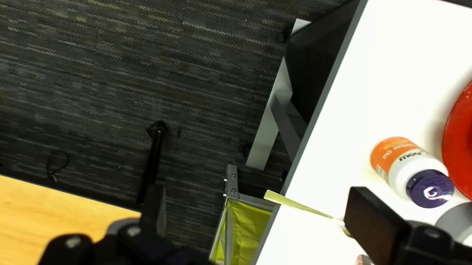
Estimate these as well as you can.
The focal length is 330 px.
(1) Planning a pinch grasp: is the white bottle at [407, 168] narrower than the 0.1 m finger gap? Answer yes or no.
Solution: yes
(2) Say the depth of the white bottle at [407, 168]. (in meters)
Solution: About 0.422 m.
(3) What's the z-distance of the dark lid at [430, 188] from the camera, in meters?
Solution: Around 0.409 m.
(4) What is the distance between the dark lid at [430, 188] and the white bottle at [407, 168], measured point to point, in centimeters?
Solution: Just about 3.4 cm.
